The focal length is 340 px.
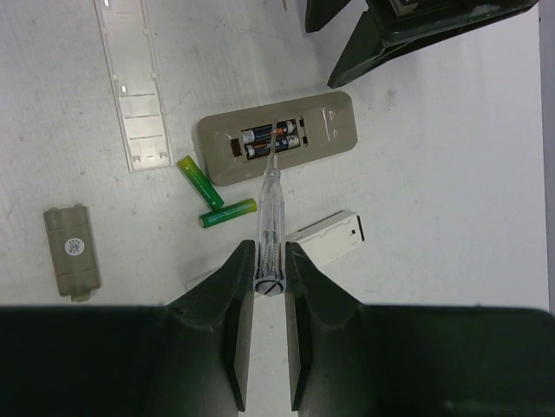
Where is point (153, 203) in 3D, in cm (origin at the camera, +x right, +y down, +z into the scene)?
(-8.4, -0.2, 23.4)

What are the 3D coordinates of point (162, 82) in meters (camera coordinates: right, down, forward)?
(-0.076, -0.084, 0.229)

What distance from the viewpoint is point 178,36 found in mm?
229

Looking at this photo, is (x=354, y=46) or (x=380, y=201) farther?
(x=380, y=201)

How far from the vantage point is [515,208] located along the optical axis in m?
0.44

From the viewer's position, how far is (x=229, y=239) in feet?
0.86

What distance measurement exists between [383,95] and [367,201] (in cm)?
9.9

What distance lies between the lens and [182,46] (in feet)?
0.76

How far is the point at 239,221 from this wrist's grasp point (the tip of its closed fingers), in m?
0.12

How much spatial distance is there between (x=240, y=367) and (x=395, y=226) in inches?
11.46

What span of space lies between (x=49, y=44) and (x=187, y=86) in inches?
3.22

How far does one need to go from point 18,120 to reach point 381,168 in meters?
0.28

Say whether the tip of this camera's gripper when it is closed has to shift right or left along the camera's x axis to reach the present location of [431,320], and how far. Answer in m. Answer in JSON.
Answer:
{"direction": "right", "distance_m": 0.018}

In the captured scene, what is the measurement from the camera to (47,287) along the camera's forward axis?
0.21m

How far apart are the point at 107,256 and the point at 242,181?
107mm

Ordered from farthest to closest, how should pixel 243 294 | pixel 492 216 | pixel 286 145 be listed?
pixel 492 216 > pixel 286 145 > pixel 243 294

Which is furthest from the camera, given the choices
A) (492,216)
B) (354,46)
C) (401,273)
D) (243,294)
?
(492,216)

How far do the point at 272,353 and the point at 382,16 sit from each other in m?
0.26

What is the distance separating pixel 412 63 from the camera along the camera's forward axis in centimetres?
32.8

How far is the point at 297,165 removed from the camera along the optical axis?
0.926 feet

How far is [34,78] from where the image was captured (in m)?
0.20

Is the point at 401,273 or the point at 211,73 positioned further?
the point at 401,273

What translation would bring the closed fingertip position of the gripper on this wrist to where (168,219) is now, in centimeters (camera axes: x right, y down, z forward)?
(-7.2, -1.0, 9.1)

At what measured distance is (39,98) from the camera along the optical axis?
198 mm

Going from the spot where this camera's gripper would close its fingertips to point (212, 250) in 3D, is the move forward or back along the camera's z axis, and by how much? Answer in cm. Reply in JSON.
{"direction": "forward", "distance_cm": 10.8}

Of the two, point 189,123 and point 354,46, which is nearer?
point 354,46

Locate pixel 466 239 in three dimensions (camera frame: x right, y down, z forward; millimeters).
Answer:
(224, 37, 397)
